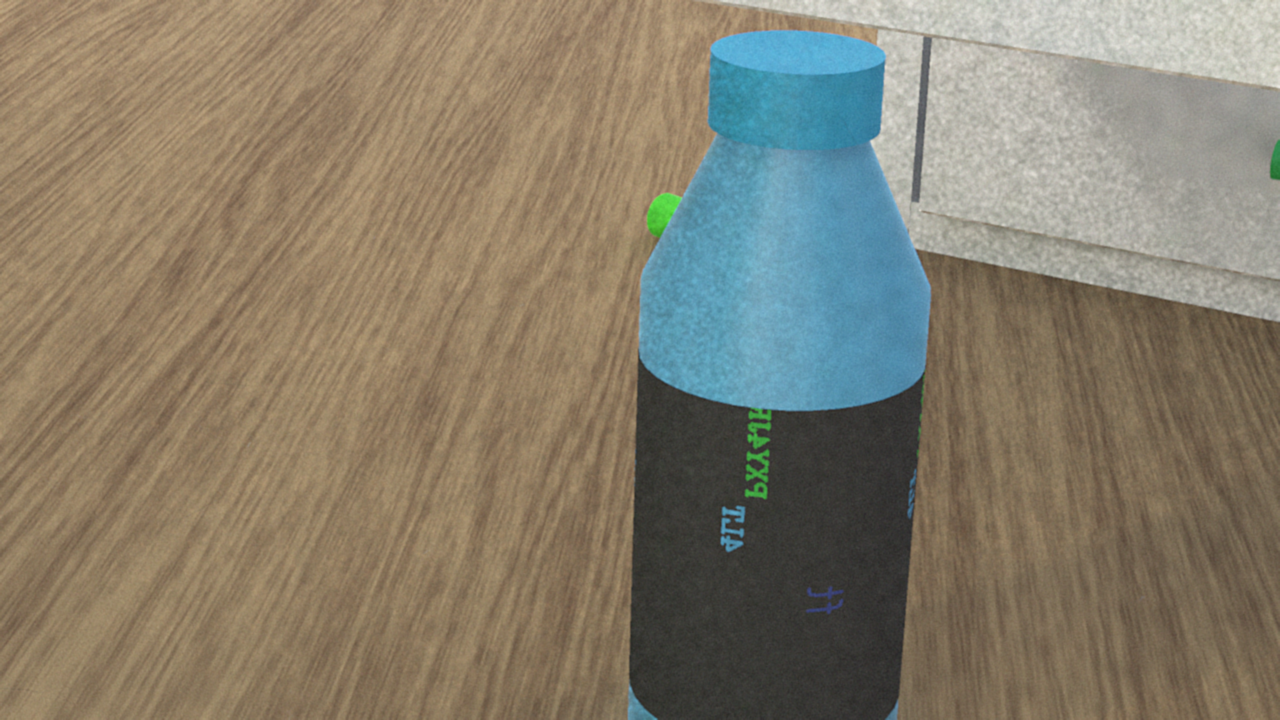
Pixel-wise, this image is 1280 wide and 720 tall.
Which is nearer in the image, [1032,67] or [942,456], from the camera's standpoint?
[942,456]

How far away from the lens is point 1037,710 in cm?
45.7

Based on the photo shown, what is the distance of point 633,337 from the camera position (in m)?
0.640

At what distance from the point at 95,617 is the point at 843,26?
1.910ft

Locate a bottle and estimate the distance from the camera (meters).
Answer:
(778,403), 0.386 meters

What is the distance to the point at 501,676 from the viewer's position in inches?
18.24

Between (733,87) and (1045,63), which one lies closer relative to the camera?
(733,87)

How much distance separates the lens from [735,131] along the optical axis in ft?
1.259

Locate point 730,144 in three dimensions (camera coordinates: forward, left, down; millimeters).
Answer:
(389, -15, -37)

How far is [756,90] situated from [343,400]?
241 millimetres

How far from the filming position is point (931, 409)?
1.962 feet

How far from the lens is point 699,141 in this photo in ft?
2.694

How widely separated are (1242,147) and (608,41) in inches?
14.49

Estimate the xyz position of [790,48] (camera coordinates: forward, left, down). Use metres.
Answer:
(0.391, -0.026, -0.054)

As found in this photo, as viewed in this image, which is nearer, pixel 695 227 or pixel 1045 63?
pixel 695 227

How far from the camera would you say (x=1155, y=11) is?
17.35 inches

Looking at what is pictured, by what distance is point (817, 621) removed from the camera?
0.403 metres

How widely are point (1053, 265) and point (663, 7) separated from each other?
361 mm
